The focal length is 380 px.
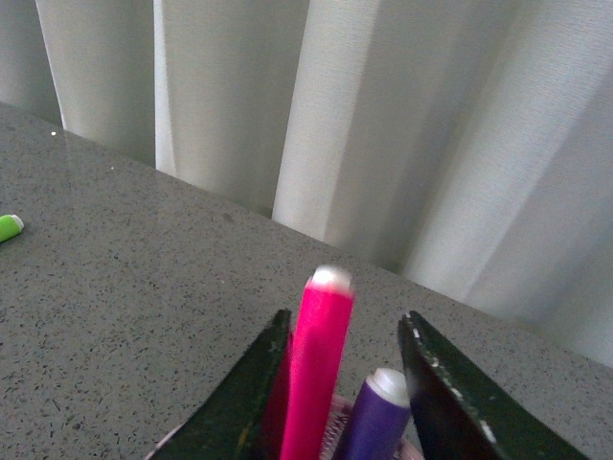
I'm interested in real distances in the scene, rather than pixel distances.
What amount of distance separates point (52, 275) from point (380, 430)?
0.854 ft

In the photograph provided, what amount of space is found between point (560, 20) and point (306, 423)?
0.844 feet

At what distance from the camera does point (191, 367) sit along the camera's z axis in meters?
0.228

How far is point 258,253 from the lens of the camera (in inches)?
12.87

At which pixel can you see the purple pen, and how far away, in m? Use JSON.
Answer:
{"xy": [369, 418], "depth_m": 0.097}

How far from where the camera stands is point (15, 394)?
0.198 meters

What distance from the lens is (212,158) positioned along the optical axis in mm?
390

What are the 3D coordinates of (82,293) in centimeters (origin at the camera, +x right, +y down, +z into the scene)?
(-15.2, 4.0, 25.7)

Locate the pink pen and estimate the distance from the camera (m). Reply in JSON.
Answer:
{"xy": [314, 369], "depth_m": 0.103}

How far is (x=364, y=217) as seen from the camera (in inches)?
14.64

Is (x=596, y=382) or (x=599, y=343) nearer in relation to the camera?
(x=596, y=382)

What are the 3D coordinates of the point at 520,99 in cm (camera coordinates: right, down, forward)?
(13.9, -8.8, 24.7)

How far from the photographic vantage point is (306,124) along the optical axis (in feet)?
1.026

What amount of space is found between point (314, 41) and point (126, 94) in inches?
9.40

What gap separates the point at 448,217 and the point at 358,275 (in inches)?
3.52

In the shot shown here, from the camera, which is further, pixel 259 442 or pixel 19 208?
pixel 19 208

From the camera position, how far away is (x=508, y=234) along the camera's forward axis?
28.2cm

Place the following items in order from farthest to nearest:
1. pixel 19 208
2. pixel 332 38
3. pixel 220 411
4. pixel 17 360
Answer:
1. pixel 19 208
2. pixel 332 38
3. pixel 17 360
4. pixel 220 411

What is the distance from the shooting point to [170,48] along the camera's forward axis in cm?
32.7
